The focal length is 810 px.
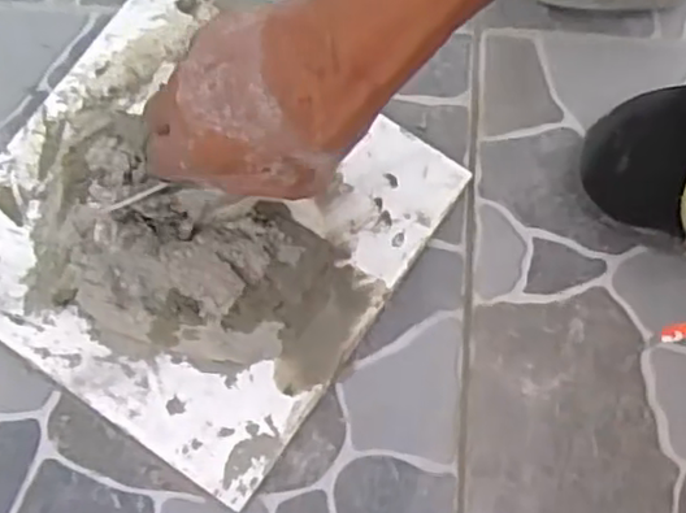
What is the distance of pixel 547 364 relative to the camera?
0.477 m

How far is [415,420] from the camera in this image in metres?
0.473

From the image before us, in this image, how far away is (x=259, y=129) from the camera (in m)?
0.333

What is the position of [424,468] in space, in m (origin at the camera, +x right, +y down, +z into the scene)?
(0.047, 0.123, 0.466)

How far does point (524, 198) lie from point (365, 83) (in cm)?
21.8

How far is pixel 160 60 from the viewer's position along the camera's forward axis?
1.733 feet

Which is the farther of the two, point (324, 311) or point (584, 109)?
point (584, 109)

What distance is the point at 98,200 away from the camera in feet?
1.557

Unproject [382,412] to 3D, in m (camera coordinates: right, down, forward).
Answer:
(0.023, 0.092, 0.474)

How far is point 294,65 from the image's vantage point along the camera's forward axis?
12.78 inches

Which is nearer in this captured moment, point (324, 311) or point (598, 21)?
point (324, 311)

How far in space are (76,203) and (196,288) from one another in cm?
9.2

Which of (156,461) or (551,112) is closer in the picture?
(156,461)

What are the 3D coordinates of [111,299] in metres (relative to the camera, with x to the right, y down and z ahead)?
(-0.132, 0.025, 0.467)

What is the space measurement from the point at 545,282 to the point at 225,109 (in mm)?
245

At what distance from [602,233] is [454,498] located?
7.26 inches

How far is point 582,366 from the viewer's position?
47.7 cm

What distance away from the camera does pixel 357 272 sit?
488mm

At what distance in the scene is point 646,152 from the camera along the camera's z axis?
47.9cm

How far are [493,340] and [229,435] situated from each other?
16.5cm

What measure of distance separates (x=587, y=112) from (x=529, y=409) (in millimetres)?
195
